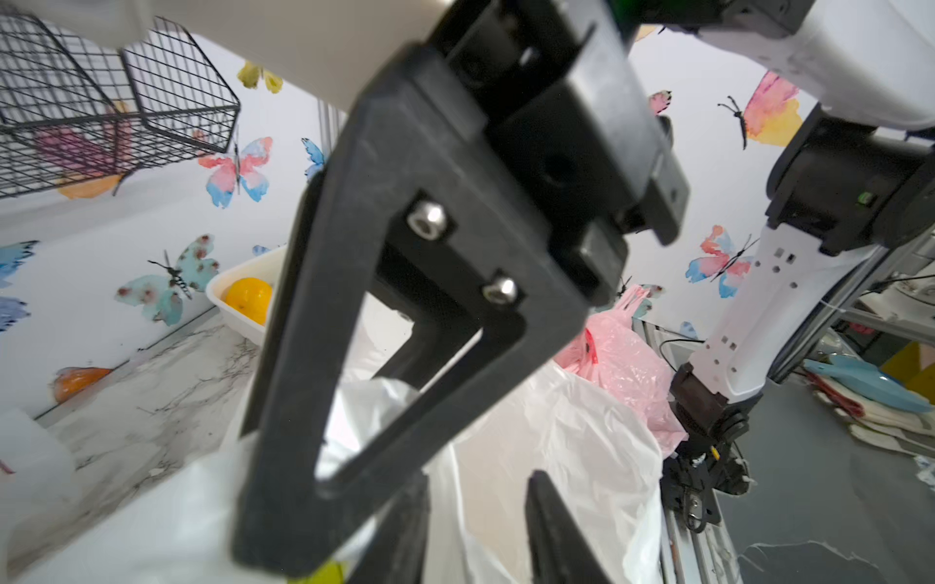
[request] Give me the range from the camera to the pink bag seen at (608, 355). In centimetres, please. Answer in a sentence.
[reply] The distance between the lens and the pink bag is 40.2cm.
[request] How far must the arm move sideways so the gripper is aligned with the pink bag? In centimetres, please. Answer in a sentence.
[reply] For the fingers to line up with the pink bag, the hand should shift 16.9cm to the right.
